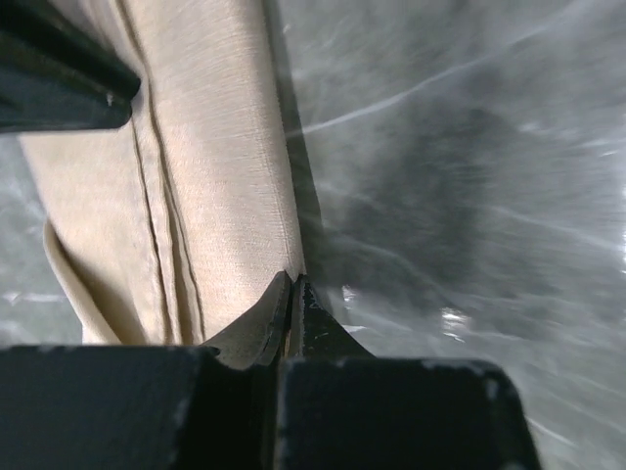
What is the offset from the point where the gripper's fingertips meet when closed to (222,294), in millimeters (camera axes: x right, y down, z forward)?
(-35, 8, 27)

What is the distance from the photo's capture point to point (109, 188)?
18.6cm

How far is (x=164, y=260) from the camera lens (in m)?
0.181

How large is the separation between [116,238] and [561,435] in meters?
0.209

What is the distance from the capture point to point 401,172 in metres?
0.124

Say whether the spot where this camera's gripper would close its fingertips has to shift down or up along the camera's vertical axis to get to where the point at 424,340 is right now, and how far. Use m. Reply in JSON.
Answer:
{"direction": "down", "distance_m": 0.021}

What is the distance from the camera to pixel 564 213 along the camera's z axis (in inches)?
4.17

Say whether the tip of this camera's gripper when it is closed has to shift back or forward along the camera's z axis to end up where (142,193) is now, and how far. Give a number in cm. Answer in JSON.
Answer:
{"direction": "forward", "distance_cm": 2.5}

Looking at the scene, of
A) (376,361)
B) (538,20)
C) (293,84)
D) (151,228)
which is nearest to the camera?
(376,361)

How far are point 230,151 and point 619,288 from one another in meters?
0.133

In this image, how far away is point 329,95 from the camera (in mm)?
126

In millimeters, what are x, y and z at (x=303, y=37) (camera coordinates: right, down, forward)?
(-3, -64, 123)

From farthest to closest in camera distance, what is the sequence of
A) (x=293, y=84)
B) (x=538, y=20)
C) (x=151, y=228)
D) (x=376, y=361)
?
(x=151, y=228) > (x=293, y=84) > (x=538, y=20) > (x=376, y=361)

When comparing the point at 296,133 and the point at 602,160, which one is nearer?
the point at 602,160

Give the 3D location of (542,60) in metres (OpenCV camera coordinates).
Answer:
(0.058, -0.045, 0.096)

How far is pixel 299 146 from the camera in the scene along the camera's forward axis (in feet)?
0.452

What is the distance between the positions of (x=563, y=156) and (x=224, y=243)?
12.5 cm

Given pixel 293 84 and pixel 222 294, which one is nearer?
pixel 293 84

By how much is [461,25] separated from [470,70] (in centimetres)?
1.2

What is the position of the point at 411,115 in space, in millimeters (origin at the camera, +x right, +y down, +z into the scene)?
(30, -37, 116)

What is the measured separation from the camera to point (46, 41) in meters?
0.134

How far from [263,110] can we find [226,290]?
0.272 feet

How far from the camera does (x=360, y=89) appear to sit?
4.73 inches

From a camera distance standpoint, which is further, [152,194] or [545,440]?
[152,194]

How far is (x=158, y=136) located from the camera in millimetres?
162

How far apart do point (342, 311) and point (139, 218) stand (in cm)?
10.6

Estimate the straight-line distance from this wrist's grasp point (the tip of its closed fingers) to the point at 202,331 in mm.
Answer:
72
